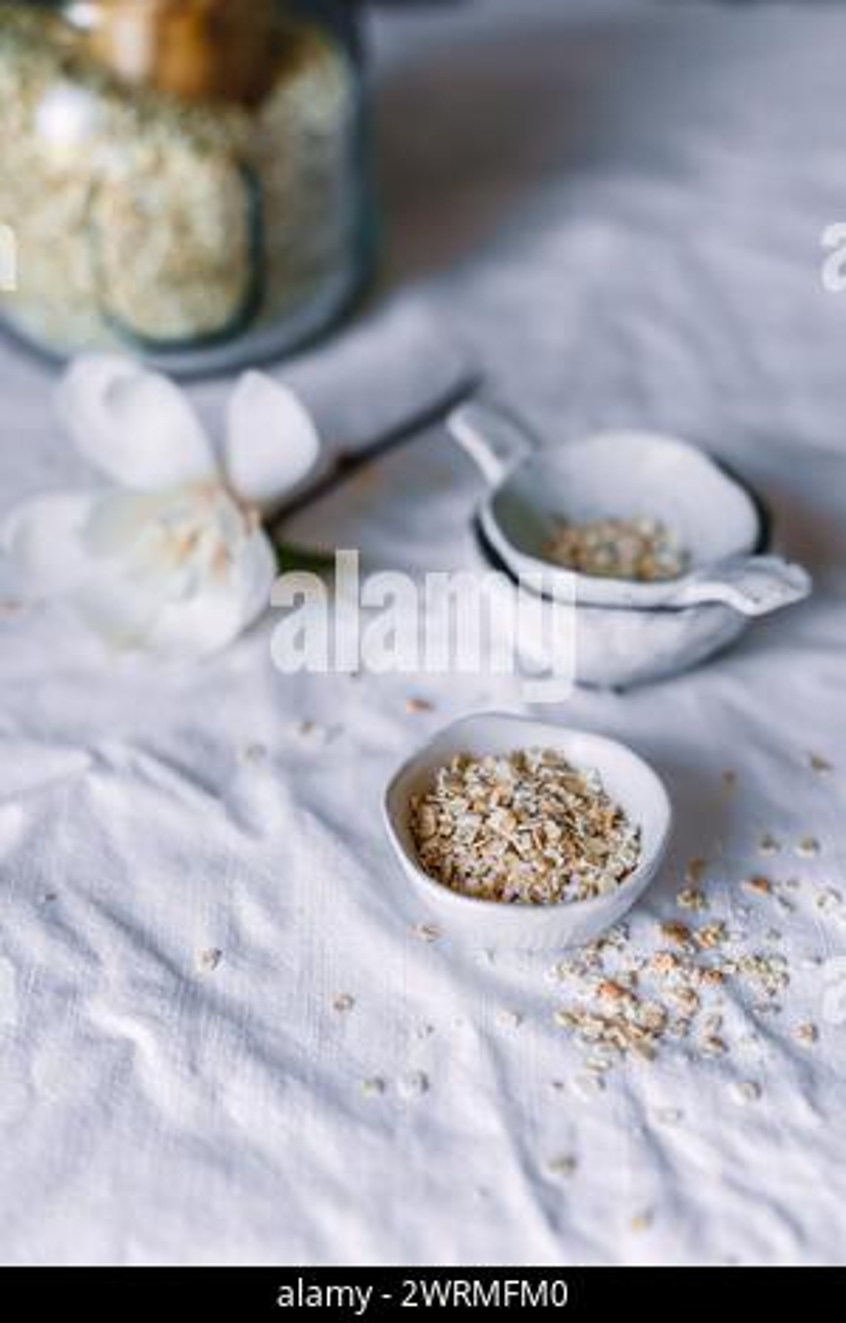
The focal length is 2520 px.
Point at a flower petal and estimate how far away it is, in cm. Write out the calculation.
Location: (133, 424)
Endpoints: (66, 373), (207, 478)
Size in the image = √((207 − 66)² + (478 − 373)²) = 176 px
Physical size ≈ 5.1 cm
Distance from the camera = focal length × physical size / size in the image = 2520 × 5.1 / 176 = 73.0 cm
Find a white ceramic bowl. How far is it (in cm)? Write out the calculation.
Location: (531, 918)
Endpoints: (387, 827), (666, 839)
Size in the image = √((666 − 387)² + (839 − 827)²) = 279 px
Physical size ≈ 7.1 cm
Distance from the camera = focal length × physical size / size in the image = 2520 × 7.1 / 279 = 64.1 cm
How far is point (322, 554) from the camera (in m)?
0.748
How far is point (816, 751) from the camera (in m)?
0.690
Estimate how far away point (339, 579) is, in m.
0.749
